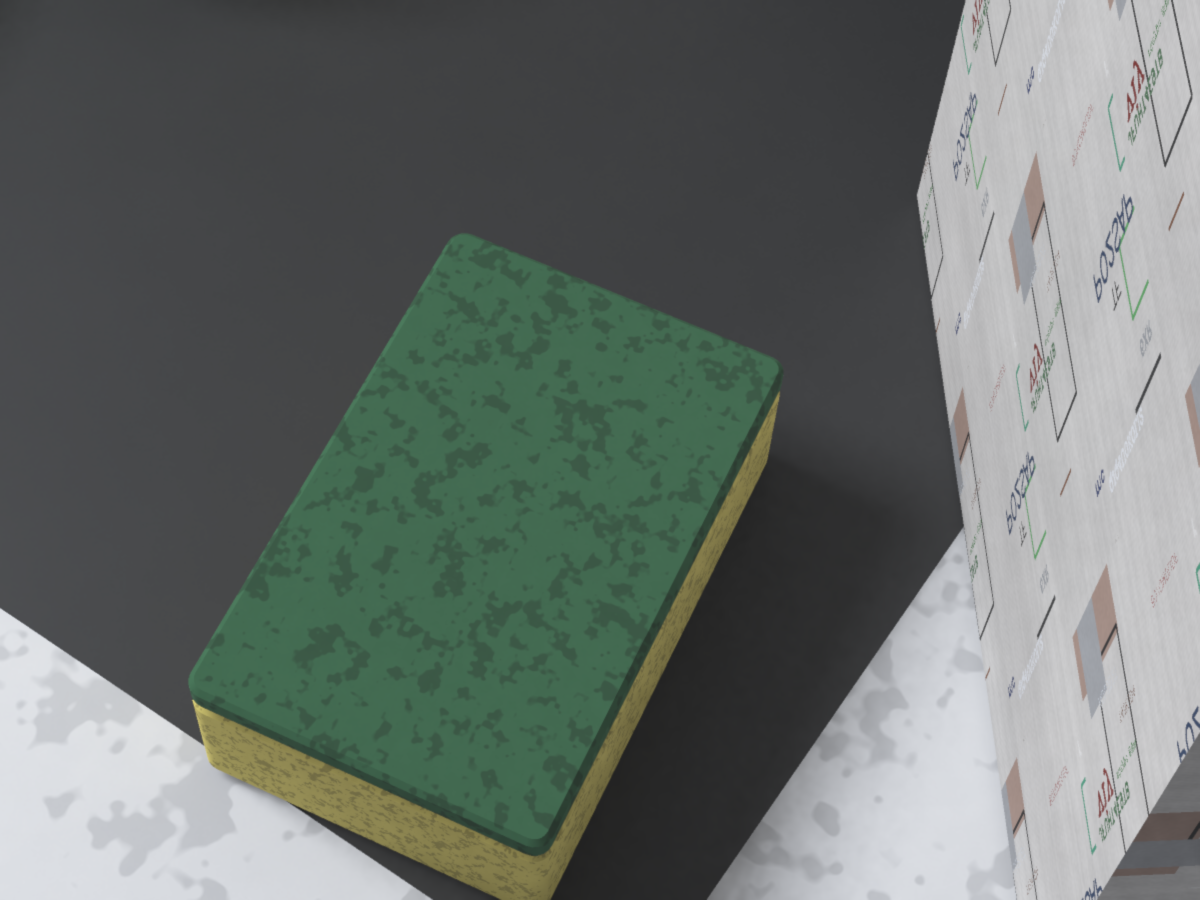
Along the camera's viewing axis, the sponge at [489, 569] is seventeen inches out.
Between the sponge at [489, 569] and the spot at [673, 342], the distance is two inches.
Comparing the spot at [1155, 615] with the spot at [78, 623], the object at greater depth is the spot at [78, 623].
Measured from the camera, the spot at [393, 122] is twenty-one inches away.
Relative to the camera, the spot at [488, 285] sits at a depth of eighteen inches.
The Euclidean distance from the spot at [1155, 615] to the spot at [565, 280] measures six inches.
